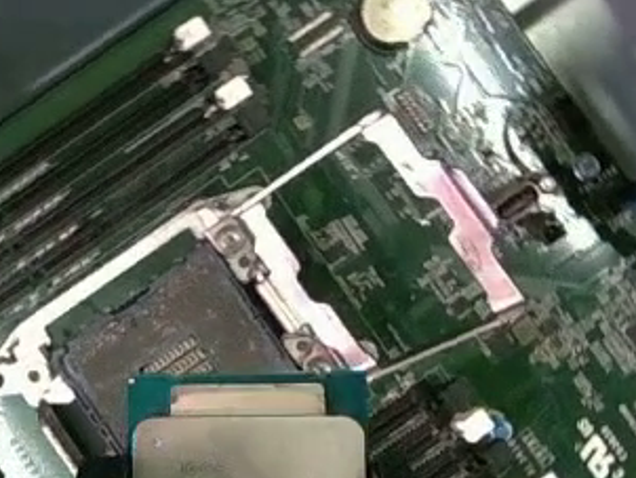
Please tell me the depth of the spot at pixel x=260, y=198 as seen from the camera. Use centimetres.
25 cm

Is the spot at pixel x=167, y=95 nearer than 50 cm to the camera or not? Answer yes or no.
yes

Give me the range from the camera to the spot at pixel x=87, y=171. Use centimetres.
24 cm

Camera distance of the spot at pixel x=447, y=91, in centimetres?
26 cm

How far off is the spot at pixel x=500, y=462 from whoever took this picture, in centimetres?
24 cm

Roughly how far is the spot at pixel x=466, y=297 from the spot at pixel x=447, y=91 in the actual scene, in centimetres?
6 cm

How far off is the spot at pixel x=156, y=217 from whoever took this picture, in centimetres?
25 cm

